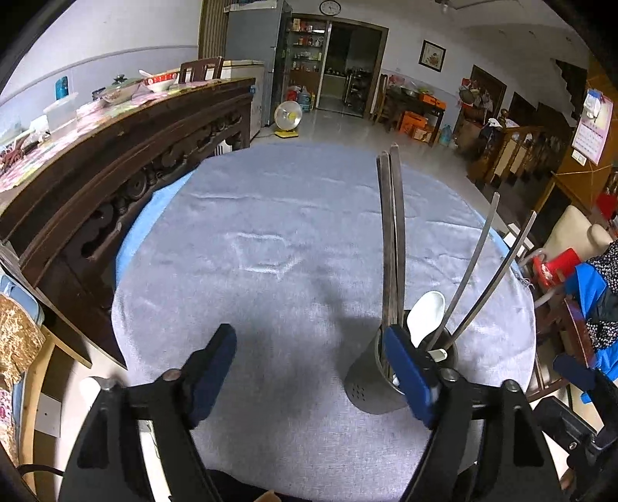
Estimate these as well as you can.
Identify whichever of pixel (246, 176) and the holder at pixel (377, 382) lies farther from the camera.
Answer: I'd go with pixel (246, 176).
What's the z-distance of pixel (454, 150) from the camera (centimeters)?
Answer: That's 364.2 cm.
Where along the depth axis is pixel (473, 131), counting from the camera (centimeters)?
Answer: The camera is 315.2 cm from pixel (473, 131).
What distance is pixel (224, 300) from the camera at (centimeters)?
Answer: The depth is 29.2 cm.
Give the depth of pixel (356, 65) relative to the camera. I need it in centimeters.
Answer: About 346.1 cm from the camera.
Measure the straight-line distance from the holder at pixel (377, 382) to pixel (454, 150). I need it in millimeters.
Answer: Straight line: 5078 mm.
